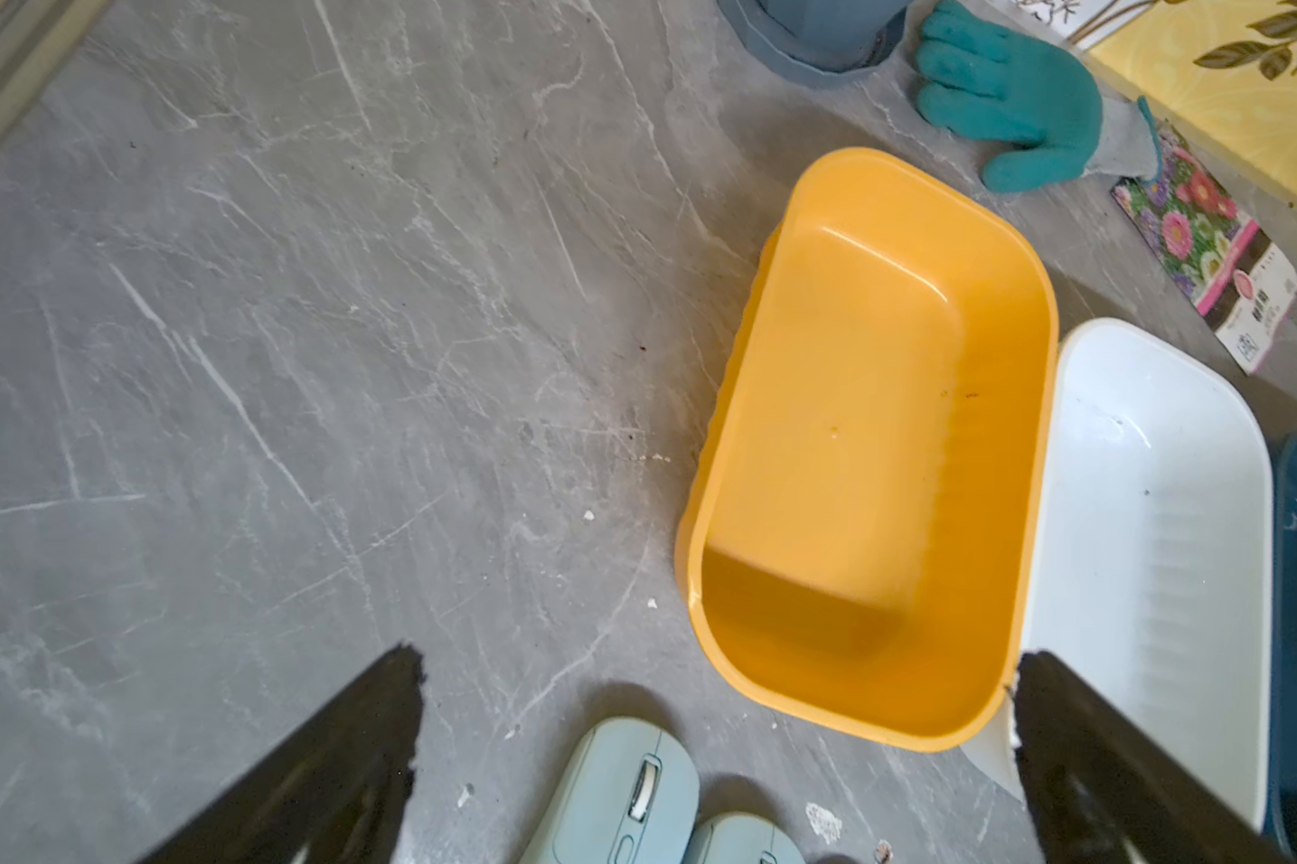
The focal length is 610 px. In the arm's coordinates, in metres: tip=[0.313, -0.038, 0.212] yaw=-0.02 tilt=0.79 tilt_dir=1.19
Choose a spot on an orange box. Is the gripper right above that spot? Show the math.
Orange box: at (858, 526)
Going straight down, the gripper lands at: (566, 572)
Offset right in the image ≈ 0.155 m
Offset up in the image ≈ 0.018 m
Image right, in the arm's axes = (cos(yaw), sin(yaw)) = (cos(-0.02), sin(-0.02)) = (1.000, -0.020)
Image up, in the arm's axes = (-sin(yaw), cos(yaw)) = (0.020, 1.000)
Move = offset right × image right + offset up × image up = 0.155 × (1.000, -0.020) + 0.018 × (0.020, 1.000) = (0.155, 0.015) m
New position = tip + move = (0.313, -0.038) + (0.155, 0.015) = (0.468, -0.023) m
Distance to move = √(0.155² + 0.015²) = 0.156 m
Lined up (within 0.02 m)? 0.156 ≥ 0.02, so no
